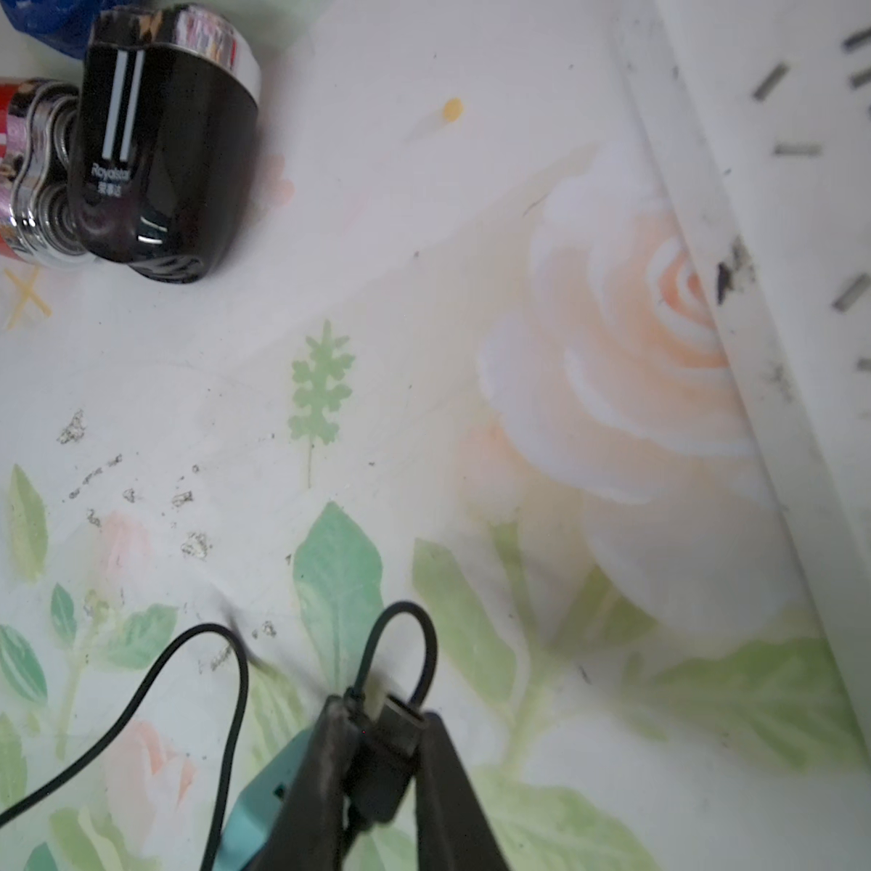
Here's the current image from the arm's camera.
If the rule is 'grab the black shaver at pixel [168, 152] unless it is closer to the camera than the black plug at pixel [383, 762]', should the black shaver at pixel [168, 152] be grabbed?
yes
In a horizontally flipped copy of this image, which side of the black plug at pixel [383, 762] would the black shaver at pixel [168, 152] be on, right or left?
right
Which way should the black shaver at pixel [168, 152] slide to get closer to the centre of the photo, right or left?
right
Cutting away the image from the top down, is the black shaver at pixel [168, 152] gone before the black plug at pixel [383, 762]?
yes
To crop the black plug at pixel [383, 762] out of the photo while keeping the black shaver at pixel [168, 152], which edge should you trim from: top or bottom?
bottom
